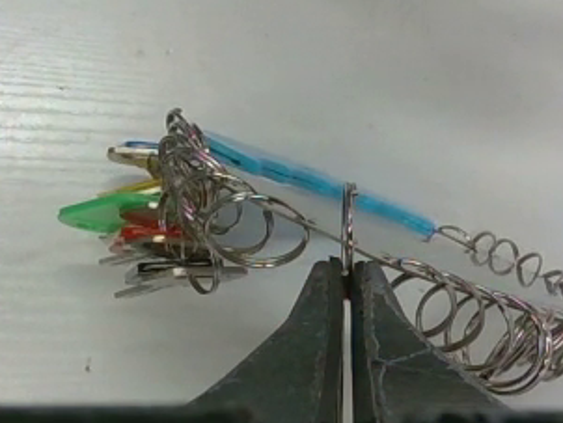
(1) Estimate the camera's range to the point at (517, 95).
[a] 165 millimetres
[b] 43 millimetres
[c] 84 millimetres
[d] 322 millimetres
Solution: d
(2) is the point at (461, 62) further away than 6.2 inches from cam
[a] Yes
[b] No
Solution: a
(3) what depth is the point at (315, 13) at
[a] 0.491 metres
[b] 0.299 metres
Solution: b
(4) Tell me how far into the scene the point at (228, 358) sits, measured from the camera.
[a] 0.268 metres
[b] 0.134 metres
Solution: a
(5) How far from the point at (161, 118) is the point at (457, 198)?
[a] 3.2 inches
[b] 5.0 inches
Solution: b
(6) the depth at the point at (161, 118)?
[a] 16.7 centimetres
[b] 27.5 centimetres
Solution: b
